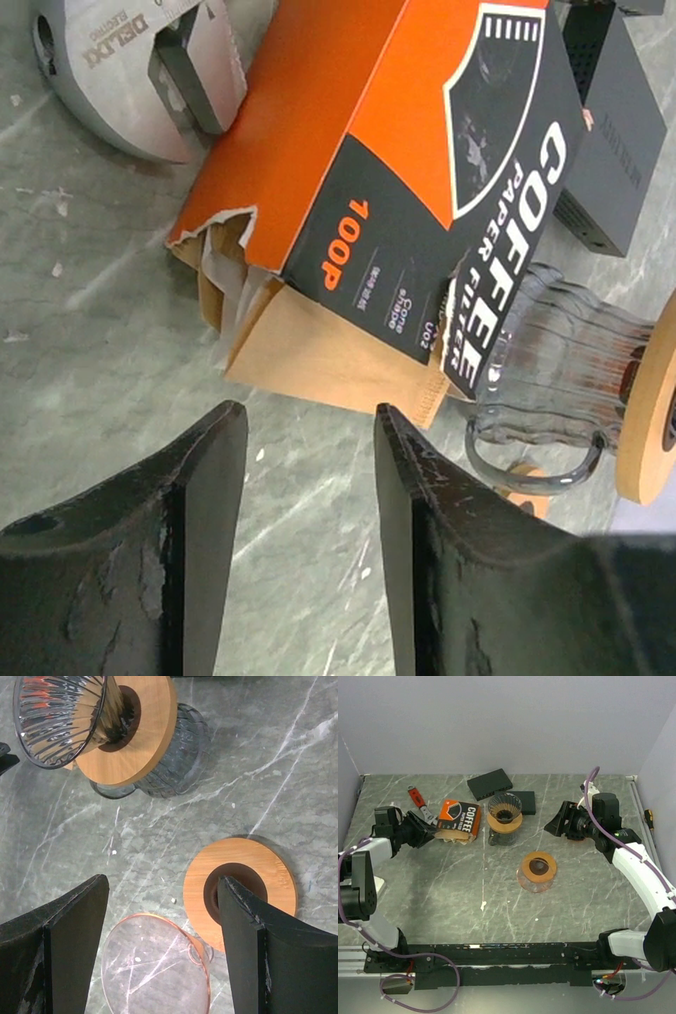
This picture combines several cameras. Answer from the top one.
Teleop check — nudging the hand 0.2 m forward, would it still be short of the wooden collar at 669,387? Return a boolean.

False

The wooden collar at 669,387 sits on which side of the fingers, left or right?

Confirmed: right.

